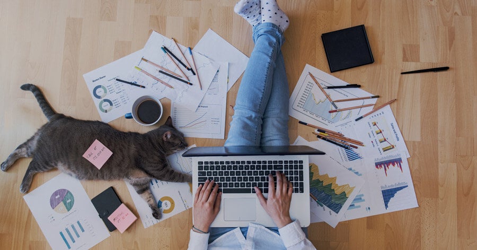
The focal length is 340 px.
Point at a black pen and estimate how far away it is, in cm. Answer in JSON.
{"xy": [426, 70], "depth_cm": 129.4}
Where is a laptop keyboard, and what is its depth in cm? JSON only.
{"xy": [249, 174], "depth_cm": 108.8}
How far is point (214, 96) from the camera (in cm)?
130.4
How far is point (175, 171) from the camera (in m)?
1.26
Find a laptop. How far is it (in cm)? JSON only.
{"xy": [251, 175], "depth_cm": 108.8}
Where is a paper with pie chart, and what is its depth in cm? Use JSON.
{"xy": [166, 192], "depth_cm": 127.6}
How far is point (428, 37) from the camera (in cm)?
130.7
